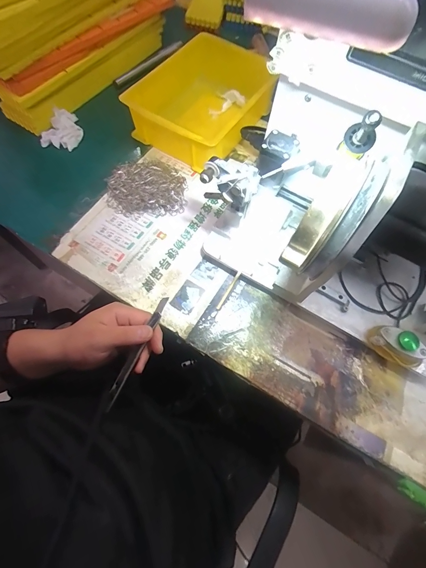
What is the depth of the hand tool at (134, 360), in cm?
33.5
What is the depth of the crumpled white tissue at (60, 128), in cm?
49.1
